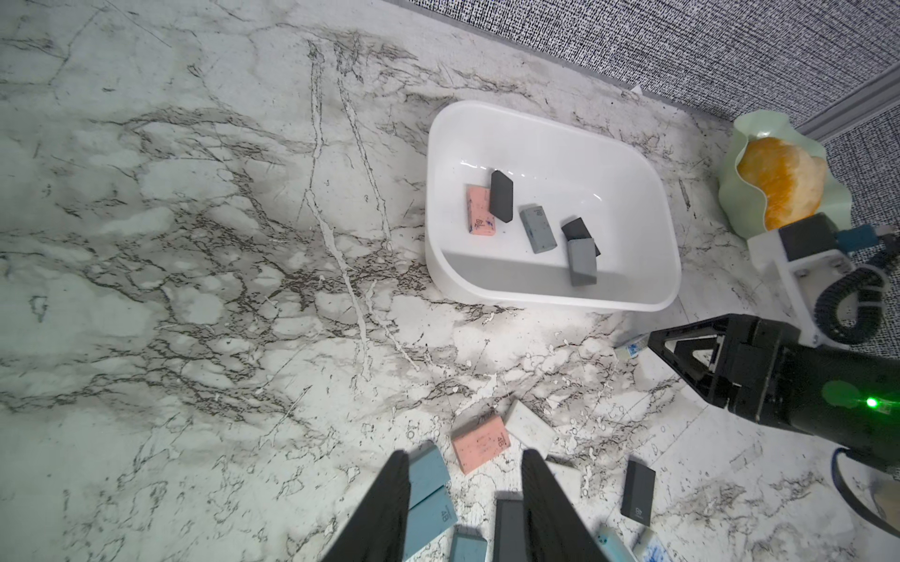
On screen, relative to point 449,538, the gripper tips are higher.
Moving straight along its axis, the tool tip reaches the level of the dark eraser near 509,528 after 7.1 centimetres.
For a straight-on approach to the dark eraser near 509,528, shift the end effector 3.7 centimetres right and 17.1 centimetres down.
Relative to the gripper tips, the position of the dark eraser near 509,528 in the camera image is lower.
